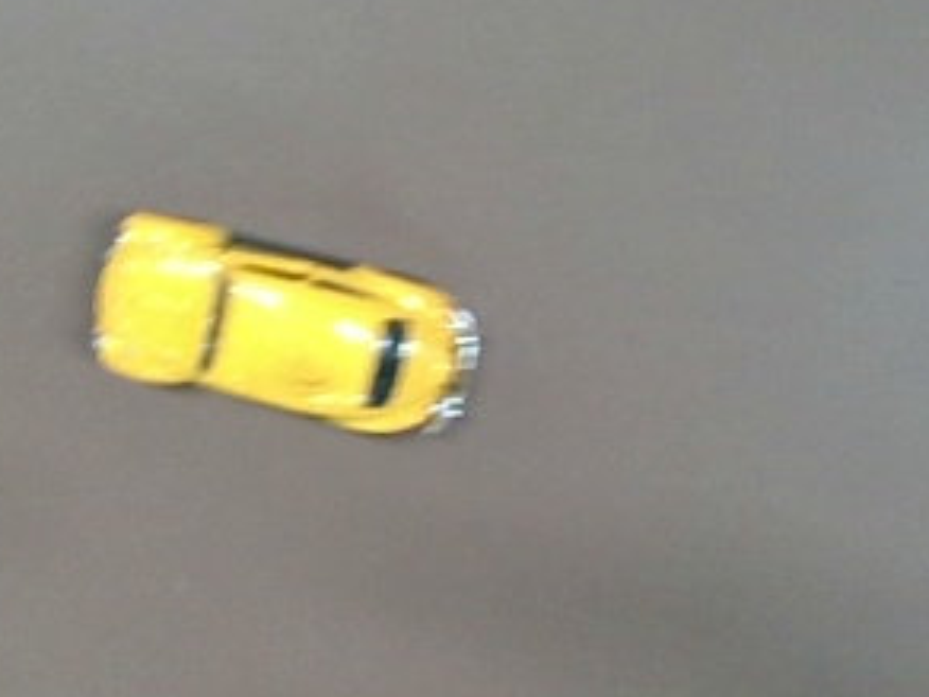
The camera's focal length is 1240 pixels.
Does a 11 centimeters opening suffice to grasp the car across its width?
yes
